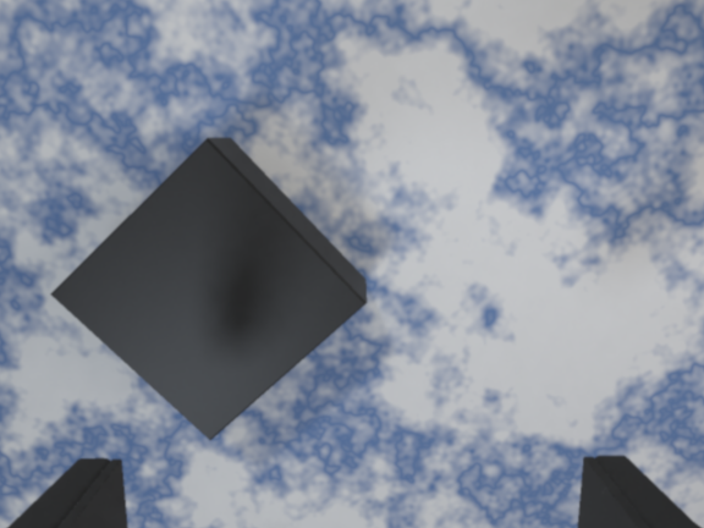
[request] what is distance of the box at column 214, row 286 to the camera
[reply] around 0.159 meters
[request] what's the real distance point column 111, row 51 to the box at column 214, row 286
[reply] around 0.088 meters
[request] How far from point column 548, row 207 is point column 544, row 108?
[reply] around 0.035 meters
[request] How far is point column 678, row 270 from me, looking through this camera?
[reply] around 0.185 meters
